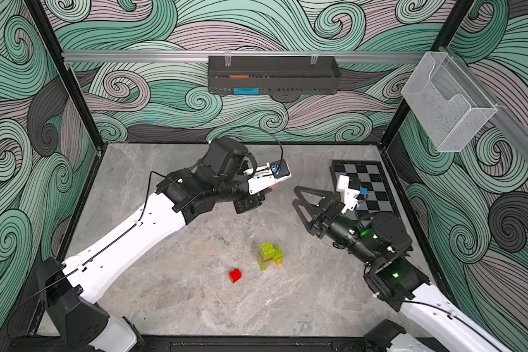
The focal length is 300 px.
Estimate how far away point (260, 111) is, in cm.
116.3
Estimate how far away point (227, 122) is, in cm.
119.8
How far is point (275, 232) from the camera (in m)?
0.985
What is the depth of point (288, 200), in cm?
105.4
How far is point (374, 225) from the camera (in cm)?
52.8
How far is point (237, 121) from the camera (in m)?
1.197
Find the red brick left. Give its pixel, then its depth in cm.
(235, 275), 86.5 cm
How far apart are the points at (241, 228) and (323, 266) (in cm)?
27.3
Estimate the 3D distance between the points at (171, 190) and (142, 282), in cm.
50.6
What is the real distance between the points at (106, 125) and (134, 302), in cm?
70.2
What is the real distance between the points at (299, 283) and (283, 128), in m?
0.614
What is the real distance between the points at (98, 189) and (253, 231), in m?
0.579
